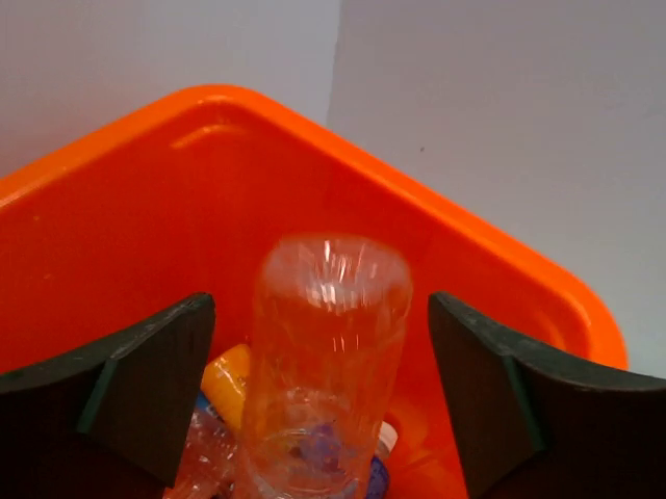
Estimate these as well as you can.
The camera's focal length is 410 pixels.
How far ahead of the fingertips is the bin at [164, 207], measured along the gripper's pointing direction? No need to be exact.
0.11 metres.
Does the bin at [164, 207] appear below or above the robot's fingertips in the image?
Above.
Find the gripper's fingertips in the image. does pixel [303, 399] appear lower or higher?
Lower.
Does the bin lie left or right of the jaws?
Left.
